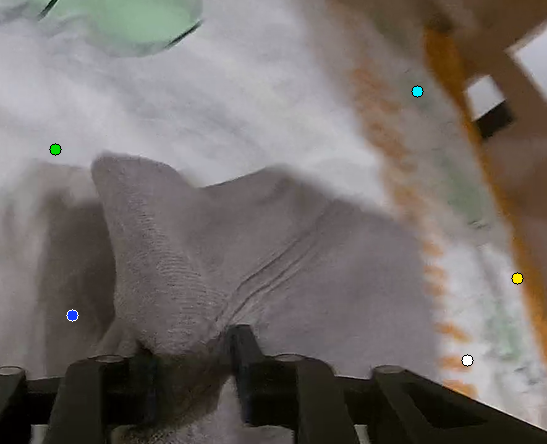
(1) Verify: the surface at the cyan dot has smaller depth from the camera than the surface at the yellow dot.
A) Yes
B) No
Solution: B)
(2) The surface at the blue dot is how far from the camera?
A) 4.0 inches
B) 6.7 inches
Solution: B)
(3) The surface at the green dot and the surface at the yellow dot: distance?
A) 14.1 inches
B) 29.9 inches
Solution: B)
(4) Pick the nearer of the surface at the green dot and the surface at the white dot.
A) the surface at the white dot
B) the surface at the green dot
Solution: B)
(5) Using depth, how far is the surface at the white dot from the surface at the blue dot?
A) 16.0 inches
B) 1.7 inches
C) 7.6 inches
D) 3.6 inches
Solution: A)
